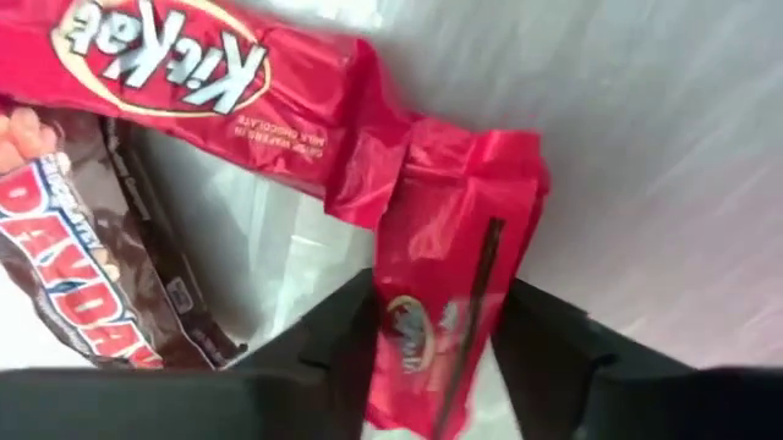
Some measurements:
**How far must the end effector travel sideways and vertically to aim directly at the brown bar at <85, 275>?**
Left: 8 cm; up: 1 cm

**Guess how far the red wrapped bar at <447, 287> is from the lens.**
8 cm

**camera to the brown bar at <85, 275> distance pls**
9 cm

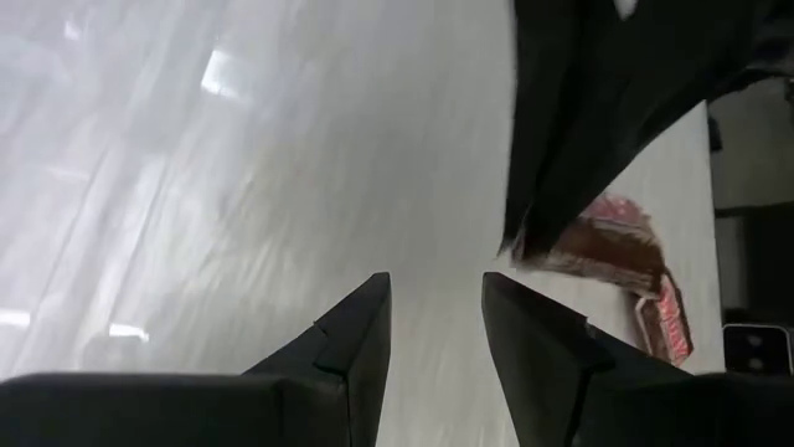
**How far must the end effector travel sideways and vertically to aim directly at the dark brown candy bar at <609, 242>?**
Right: 6 cm; up: 1 cm

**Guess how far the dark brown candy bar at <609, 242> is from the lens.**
13 cm

